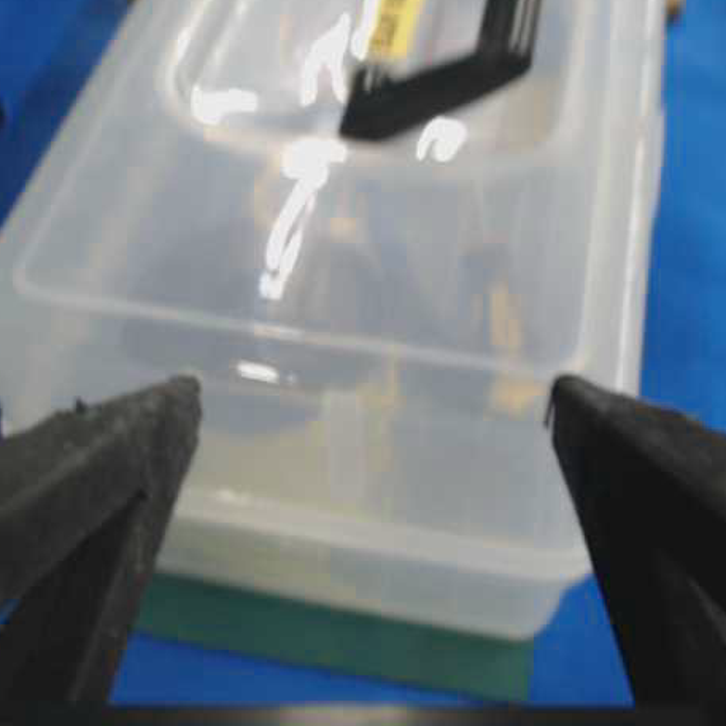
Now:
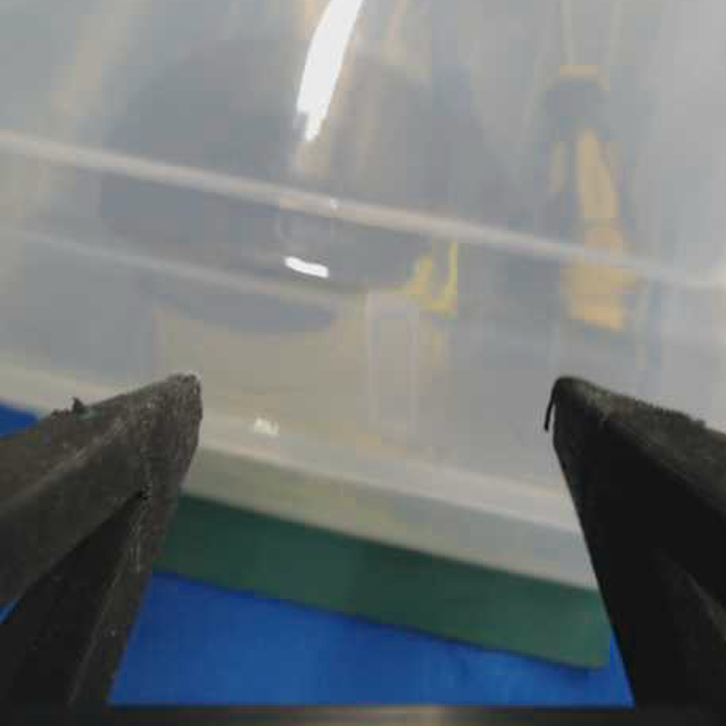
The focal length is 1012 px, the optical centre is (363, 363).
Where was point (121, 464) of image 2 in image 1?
on the gripper
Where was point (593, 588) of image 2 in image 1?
[522, 636]
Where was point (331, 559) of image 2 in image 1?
[302, 623]
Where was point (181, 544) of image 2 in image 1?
[180, 614]
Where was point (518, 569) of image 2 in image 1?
[454, 625]
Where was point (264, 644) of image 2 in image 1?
[249, 693]
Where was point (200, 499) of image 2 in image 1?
[195, 578]
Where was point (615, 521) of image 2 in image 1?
on the gripper
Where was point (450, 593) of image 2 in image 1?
[400, 646]
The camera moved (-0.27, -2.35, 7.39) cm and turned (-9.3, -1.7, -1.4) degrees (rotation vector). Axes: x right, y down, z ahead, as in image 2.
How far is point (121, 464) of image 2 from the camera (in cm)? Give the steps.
Match in image 1: it moves with the camera, so can't triangulate
Estimated depth ≈ 13.1 cm
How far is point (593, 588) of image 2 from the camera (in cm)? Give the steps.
Match in image 1: (522, 636)
Lens distortion: small
Corrected for the turn = (522, 636) rotated by (9.3, 1.7, 1.4) degrees = (543, 471)
Shift in y = 471 - 588 = -117 px
Pixels from centre = 471 - 363 = 108 px
Depth = (focal length × move down - pixels from centre × move ahead) / shift = (1012 × (-2.35) - 108 × 7.39) / (-117) = (-2378.2 - 798.12) / (-117) = -3176.32 / (-117) = 27.1 cm
